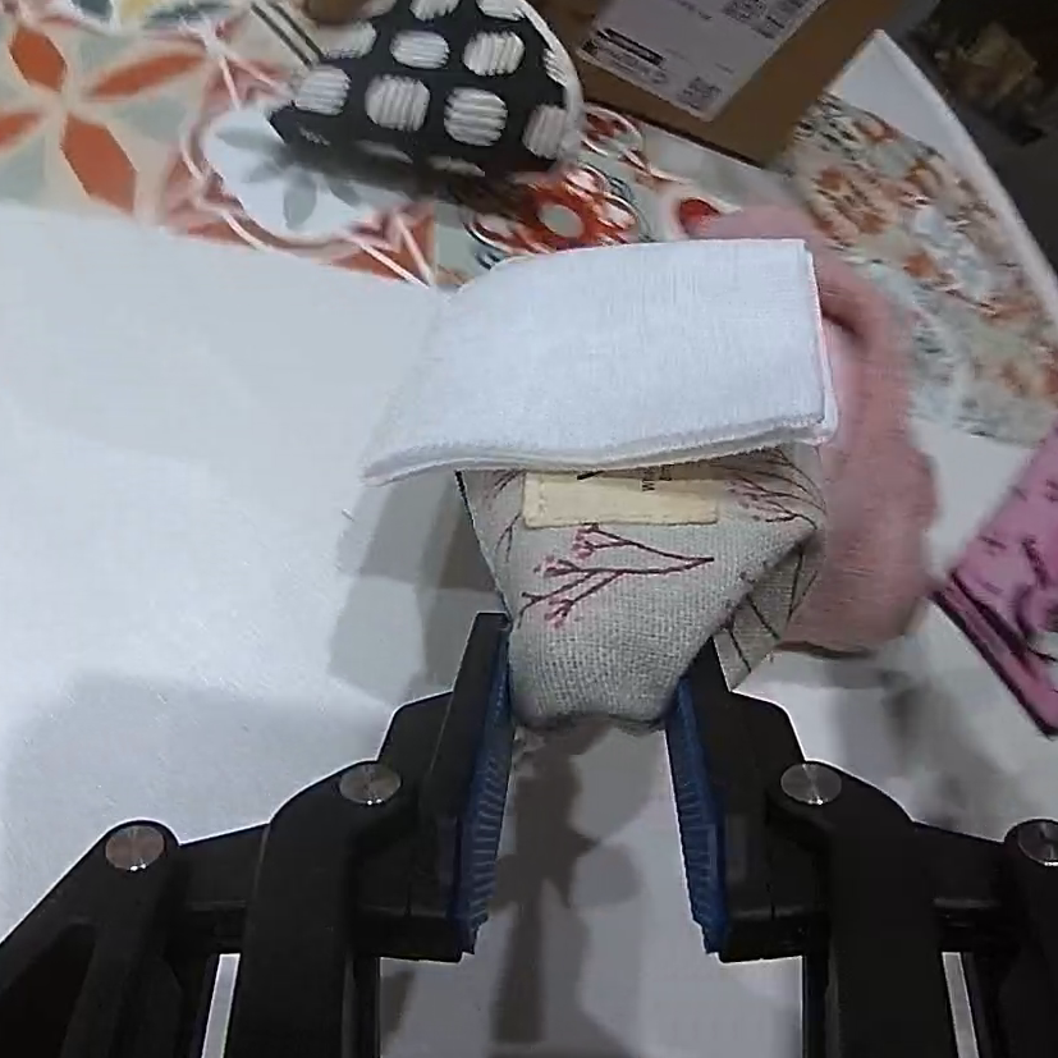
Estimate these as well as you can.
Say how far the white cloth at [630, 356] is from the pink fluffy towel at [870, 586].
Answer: Best guess: 0.100 metres.
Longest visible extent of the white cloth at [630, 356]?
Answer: around 0.067 metres
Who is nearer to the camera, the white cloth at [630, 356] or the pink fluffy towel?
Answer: The white cloth is nearer the lens.
